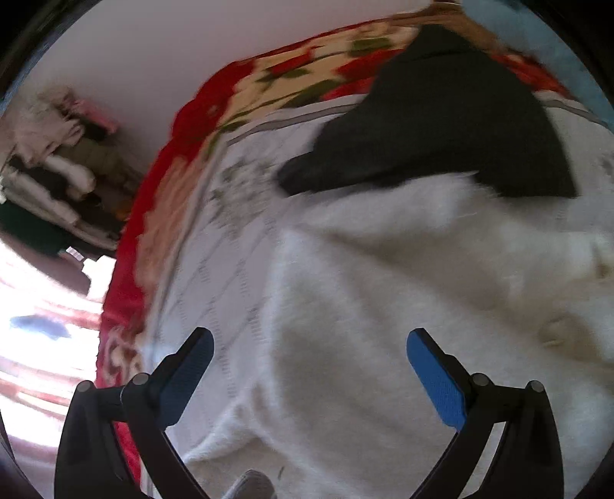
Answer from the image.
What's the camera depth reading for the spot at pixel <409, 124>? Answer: 17.3 cm
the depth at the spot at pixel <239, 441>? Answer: 16.8 cm
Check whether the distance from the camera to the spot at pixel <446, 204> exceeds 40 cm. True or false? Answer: False
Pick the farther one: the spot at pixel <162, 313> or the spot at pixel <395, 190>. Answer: The spot at pixel <162, 313>
